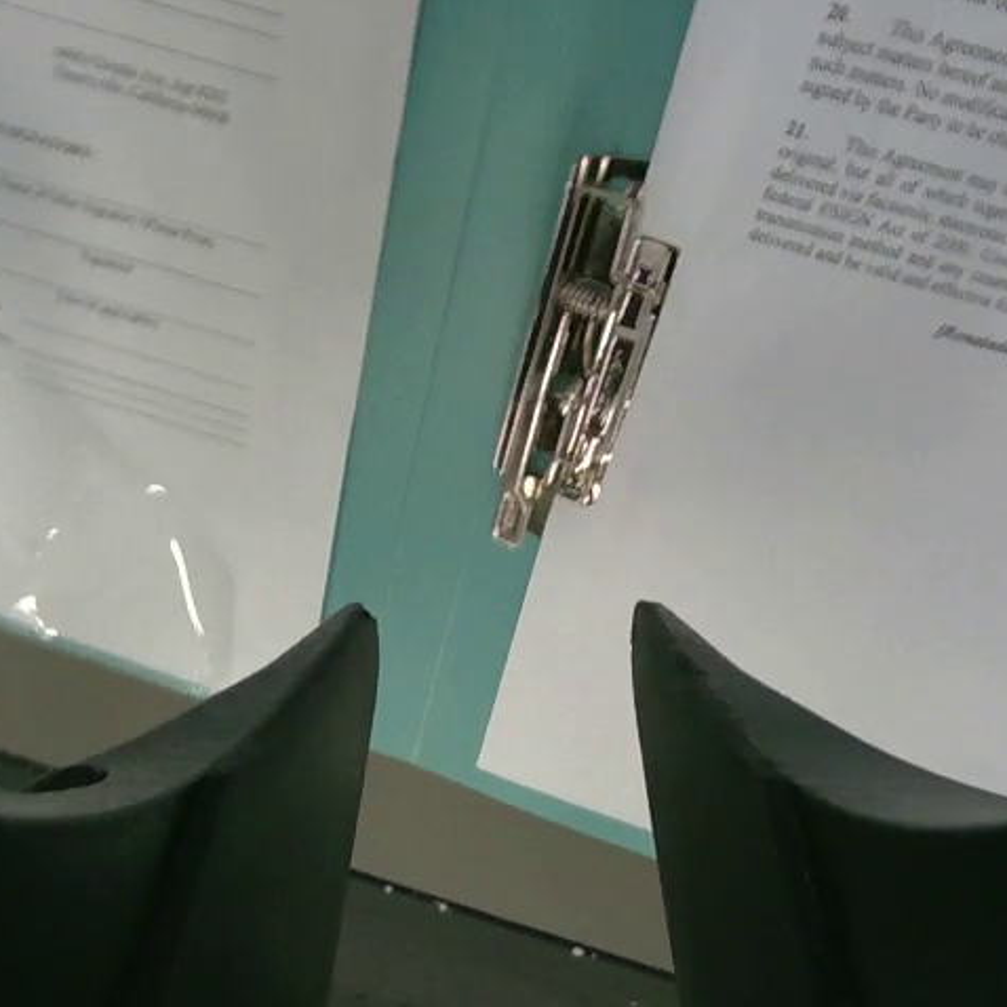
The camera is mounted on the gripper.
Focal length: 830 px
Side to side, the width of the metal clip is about 2.8 centimeters.
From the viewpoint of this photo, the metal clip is 19.4 centimeters away.
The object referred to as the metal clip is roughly 9.8 centimeters long.
